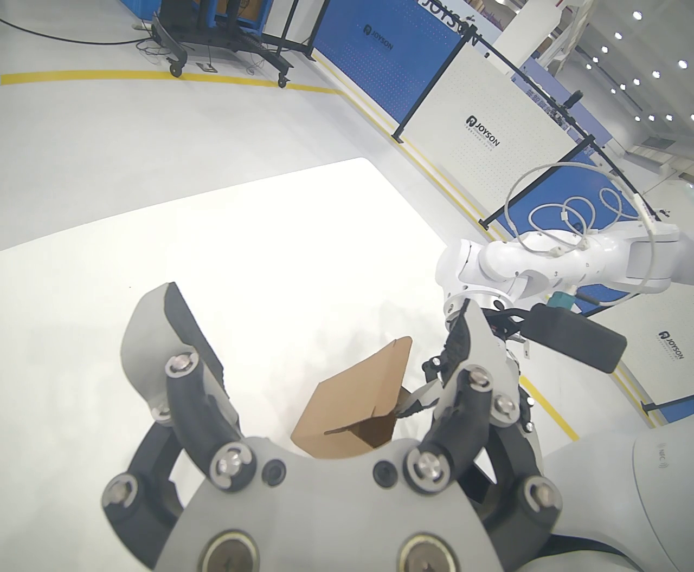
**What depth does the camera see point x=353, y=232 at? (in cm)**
roughly 57.4 cm

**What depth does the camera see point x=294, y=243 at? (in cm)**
roughly 46.6 cm

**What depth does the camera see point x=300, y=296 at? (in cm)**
roughly 41.5 cm

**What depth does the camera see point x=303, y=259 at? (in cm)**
roughly 45.7 cm

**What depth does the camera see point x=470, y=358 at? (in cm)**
roughly 8.5 cm

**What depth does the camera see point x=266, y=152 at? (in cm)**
roughly 163.9 cm

